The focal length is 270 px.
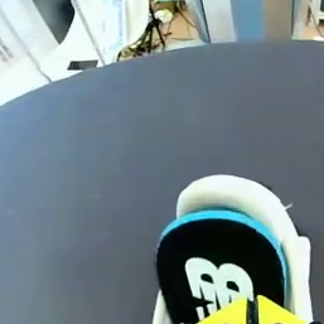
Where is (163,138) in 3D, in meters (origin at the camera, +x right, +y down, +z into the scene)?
(0.001, -0.025, 0.288)

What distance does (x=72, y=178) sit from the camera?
31.0cm

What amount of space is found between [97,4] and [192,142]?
1307mm

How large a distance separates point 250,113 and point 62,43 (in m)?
1.329

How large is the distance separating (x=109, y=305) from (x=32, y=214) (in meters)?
0.162

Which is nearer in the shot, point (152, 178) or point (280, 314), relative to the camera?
point (280, 314)

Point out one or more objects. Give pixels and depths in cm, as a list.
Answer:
- insole [214, 265]: 10.4 cm

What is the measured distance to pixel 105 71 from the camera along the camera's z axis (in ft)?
1.320

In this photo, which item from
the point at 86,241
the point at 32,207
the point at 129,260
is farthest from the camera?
the point at 32,207

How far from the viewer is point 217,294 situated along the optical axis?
0.354ft

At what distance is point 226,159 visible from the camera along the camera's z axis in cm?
24.7

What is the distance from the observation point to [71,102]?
392 mm

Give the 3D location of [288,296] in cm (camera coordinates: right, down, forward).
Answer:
(5.1, 5.9, 9.5)

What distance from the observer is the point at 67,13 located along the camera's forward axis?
5.053 ft

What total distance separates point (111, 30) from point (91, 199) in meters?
1.211

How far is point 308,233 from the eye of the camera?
0.185 m

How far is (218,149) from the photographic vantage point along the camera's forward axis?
0.256m
